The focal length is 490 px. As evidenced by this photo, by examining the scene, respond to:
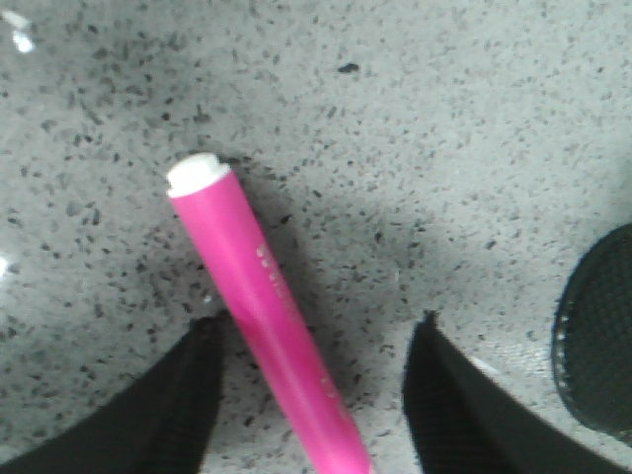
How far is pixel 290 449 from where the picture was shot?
13.8 cm

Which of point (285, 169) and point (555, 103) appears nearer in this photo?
point (285, 169)

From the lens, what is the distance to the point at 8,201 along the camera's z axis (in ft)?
0.338

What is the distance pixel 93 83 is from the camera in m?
0.106

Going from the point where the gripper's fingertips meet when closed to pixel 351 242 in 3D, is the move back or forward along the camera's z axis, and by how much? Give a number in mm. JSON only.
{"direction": "forward", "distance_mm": 19}

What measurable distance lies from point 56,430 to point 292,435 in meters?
0.060

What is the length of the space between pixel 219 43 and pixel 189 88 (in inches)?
0.50

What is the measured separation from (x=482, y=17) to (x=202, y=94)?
84 millimetres

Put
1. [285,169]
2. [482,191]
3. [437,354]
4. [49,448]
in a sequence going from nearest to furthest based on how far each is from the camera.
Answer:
[49,448] → [437,354] → [285,169] → [482,191]

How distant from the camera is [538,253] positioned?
16.2cm

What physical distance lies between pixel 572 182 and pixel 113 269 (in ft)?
0.470

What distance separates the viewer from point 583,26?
6.17 inches

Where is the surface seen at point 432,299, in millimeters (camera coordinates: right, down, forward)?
(35, 25, 148)

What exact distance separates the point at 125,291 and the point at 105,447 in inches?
2.15

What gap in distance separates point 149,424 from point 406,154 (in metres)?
0.096

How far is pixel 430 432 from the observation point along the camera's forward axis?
97 mm

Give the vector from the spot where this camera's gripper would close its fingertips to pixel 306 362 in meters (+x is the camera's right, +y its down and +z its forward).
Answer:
(-0.002, 0.002, 0.002)

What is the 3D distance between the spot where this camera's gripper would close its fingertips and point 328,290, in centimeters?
2.3

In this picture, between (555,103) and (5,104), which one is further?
(555,103)

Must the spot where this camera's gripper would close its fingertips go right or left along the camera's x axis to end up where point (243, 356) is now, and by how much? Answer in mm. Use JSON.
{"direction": "left", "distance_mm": 19}

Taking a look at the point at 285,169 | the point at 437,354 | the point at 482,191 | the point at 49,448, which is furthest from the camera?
the point at 482,191

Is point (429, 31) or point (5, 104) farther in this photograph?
point (429, 31)

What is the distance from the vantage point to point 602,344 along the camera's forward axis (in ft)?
0.521

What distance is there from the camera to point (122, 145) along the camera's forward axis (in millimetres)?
110

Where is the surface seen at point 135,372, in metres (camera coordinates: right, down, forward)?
(-0.043, 0.037, 0.118)

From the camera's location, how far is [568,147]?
0.161 meters

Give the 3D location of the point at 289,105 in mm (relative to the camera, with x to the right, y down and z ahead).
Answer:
(-7, -28, 123)
